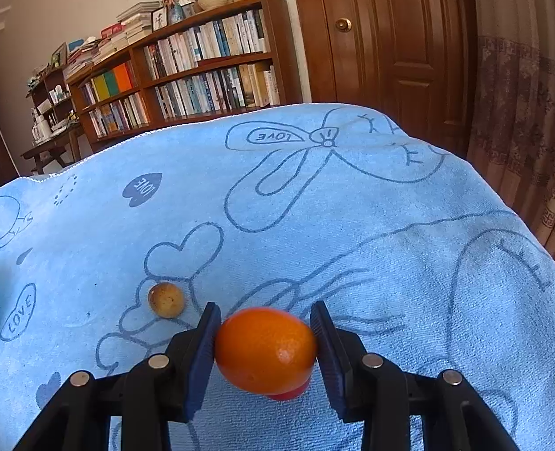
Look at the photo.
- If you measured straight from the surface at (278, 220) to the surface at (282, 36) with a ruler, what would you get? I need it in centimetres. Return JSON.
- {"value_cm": 115}
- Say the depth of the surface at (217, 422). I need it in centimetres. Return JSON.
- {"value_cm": 12}
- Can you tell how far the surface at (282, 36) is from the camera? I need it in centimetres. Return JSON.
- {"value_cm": 102}
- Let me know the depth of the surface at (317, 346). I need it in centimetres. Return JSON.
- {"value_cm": 10}
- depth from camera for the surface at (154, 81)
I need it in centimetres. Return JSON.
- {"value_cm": 127}
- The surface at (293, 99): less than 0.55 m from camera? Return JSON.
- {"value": false}
